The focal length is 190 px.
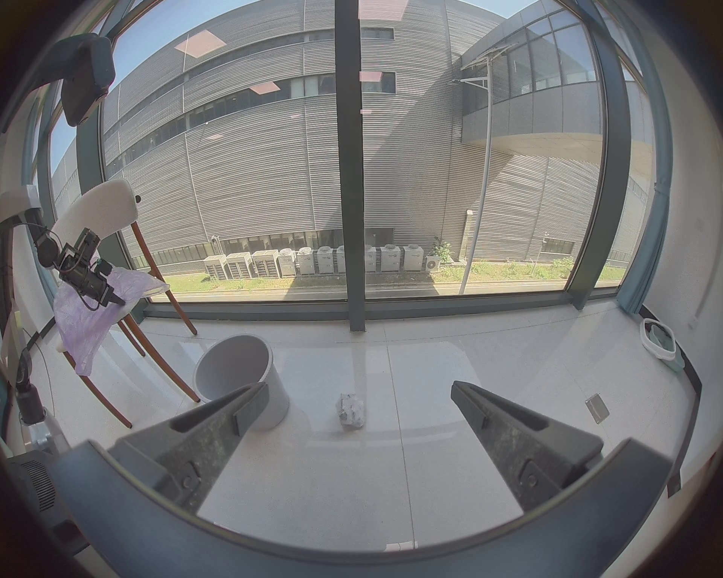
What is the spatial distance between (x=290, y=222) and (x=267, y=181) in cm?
18.8

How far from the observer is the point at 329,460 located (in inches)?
16.53

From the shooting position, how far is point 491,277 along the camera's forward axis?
0.88m

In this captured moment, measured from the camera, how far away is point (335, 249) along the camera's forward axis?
2.636ft

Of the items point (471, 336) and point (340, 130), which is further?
point (471, 336)

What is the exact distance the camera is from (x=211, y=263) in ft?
2.71

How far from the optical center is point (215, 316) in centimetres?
88.0

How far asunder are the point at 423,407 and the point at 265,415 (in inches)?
18.47

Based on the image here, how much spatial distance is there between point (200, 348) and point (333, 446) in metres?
0.73

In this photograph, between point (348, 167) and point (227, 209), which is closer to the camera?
point (348, 167)

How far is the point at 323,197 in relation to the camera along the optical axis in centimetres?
69.3

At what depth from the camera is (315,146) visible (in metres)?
0.59

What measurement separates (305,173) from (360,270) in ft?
1.37

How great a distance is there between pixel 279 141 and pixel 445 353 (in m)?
1.02

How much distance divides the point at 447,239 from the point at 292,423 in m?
0.90

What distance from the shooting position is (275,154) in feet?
1.96

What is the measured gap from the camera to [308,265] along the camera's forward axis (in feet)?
2.77

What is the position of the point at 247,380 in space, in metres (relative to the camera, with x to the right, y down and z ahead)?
(-0.381, 0.305, 0.566)

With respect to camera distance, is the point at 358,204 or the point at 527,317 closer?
the point at 358,204

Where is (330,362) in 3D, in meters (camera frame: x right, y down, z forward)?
(-0.111, 0.269, 0.693)

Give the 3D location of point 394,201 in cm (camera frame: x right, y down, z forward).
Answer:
(12.8, -33.5, 70.1)
